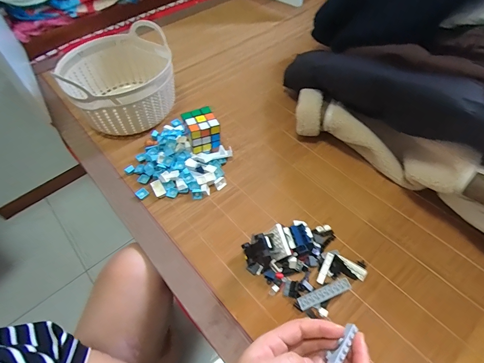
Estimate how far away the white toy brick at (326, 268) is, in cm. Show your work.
Endpoints: (331, 252), (319, 284)
True span ≈ 5.3 cm
Span in pixels = √((331 − 319)² + (284 − 252)²) = 34 px
Focal length ≈ 290 px
Depth = focal length × true span / span in pixels = 290 × 5.3 / 34 = 45.2 cm
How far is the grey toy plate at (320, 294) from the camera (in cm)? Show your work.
Endpoints: (296, 307), (349, 281)
True span ≈ 8.6 cm
Span in pixels = √((349 − 296)² + (307 − 281)²) = 59 px
Depth = focal length × true span / span in pixels = 290 × 8.6 / 59 = 42.3 cm
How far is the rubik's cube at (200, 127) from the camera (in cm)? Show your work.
Endpoints: (196, 109), (210, 151)
True span ≈ 9.1 cm
Span in pixels = √((210 − 196)² + (151 − 109)²) = 44 px
Depth = focal length × true span / span in pixels = 290 × 9.1 / 44 = 60.0 cm
